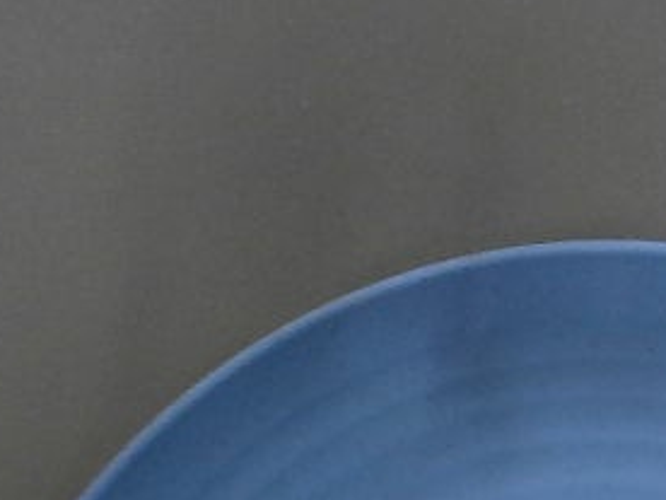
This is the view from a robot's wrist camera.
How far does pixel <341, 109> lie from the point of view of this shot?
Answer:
10.2 inches
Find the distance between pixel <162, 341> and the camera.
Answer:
9.7 inches
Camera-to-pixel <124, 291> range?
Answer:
10.0 inches
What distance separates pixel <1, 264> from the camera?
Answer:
10.5 inches
